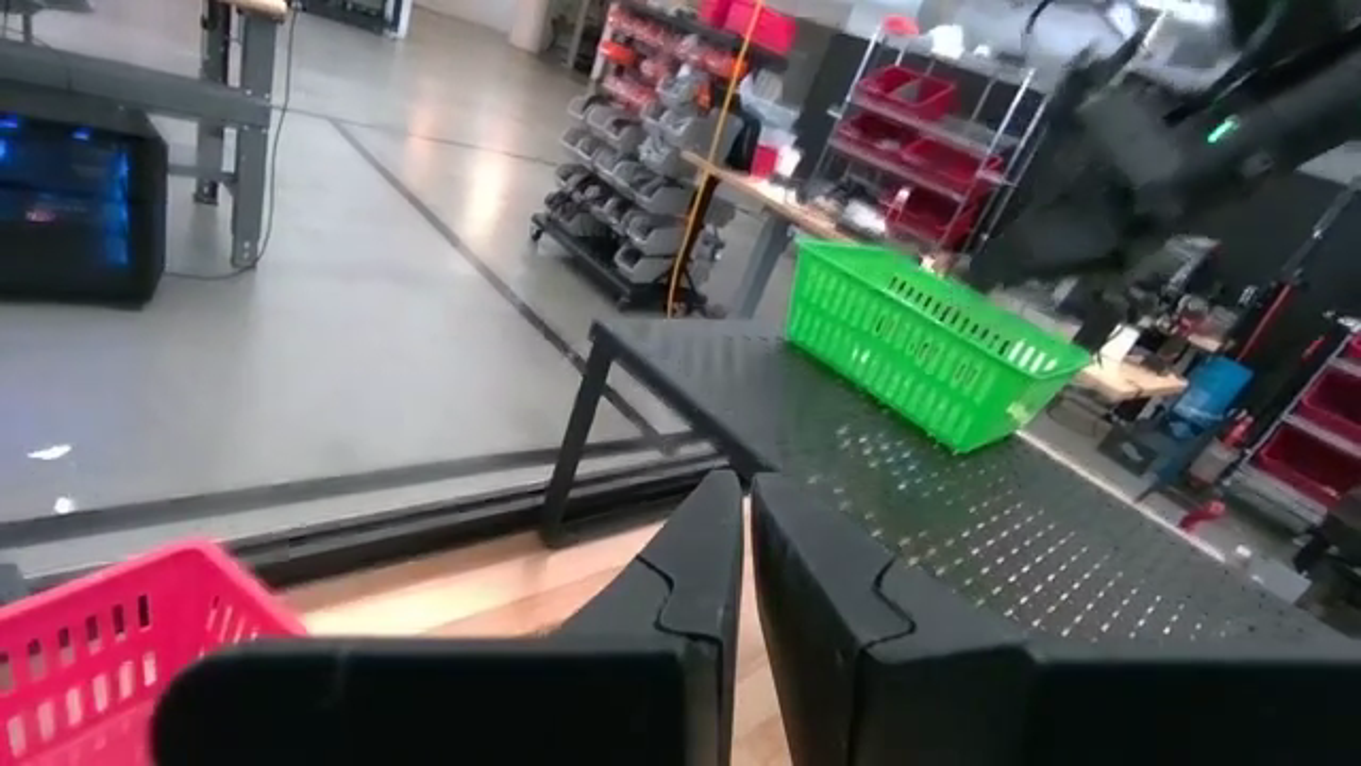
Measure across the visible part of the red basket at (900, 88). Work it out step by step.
True span ~ 69.9 cm
Edge pixels: (861, 80), (956, 104)
Span in the image = sqrt((956 - 861)**2 + (104 - 80)**2) = 98 px
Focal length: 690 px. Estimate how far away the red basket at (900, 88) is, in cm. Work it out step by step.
Depth = focal length * true span / span in the image = 690 * 69.9 / 98 = 492.2 cm
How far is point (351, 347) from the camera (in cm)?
212.3
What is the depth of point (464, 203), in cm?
372.7
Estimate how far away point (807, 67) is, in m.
5.149
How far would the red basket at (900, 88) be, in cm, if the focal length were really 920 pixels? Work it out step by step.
Depth = focal length * true span / span in the image = 920 * 69.9 / 98 = 656.2 cm
